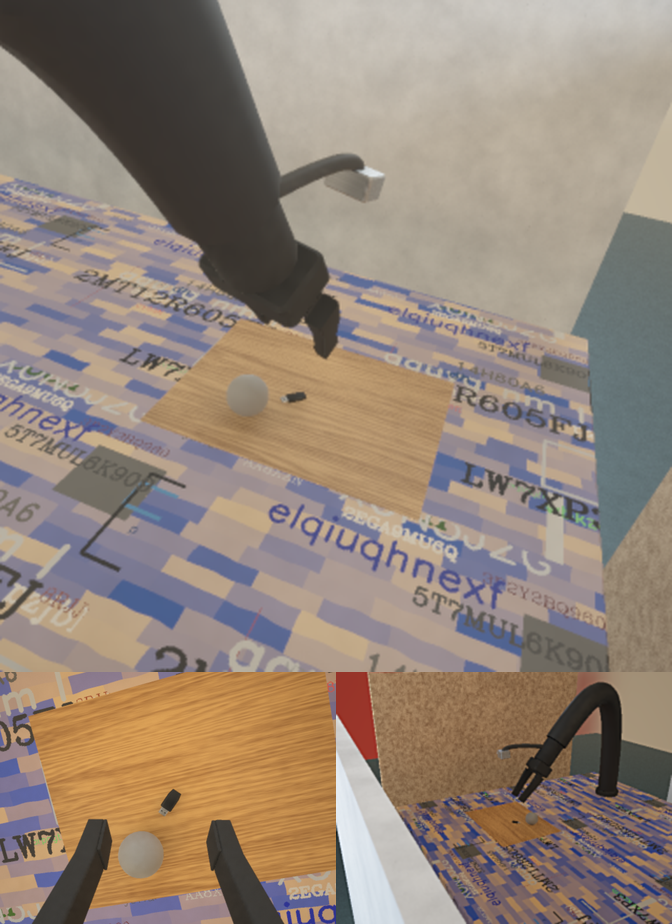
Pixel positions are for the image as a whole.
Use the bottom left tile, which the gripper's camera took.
In this image, is the ball less than 0.1 metres from the tips of the fingers?
[1] No
[2] Yes
=> 2
How far should you strafe to line up with the plug? In m, please.
=> right by 0.010 metres
What distance along the pointing axis separates the jaws from the plug?
[1] 0.069 metres
[2] 0.121 metres
=> 1
